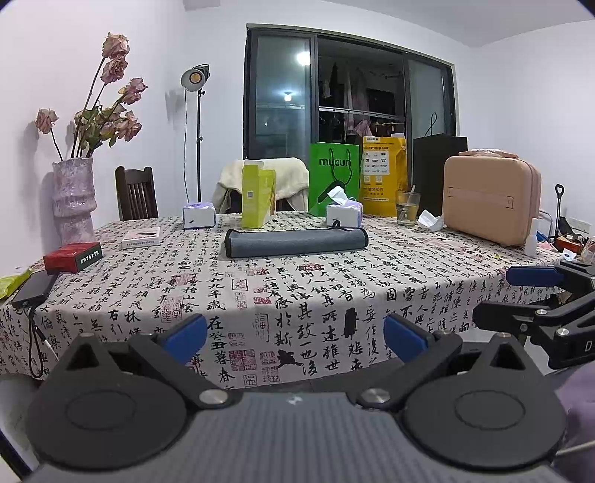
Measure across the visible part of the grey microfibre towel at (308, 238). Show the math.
Real size: about 29.5 cm
Edge pixels: (224, 245), (367, 234)
Size in pixels = sqrt((367 - 224)^2 + (245 - 234)^2) = 143 px
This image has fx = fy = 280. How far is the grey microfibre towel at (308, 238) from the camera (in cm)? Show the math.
Distance = focal length * real size / size in pixels = 280 * 29.5 / 143 = 57.8 cm
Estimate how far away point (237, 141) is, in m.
2.154
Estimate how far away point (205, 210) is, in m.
0.785
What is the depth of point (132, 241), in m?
0.579
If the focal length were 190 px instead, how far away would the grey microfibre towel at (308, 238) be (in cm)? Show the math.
Distance = focal length * real size / size in pixels = 190 * 29.5 / 143 = 39.2 cm
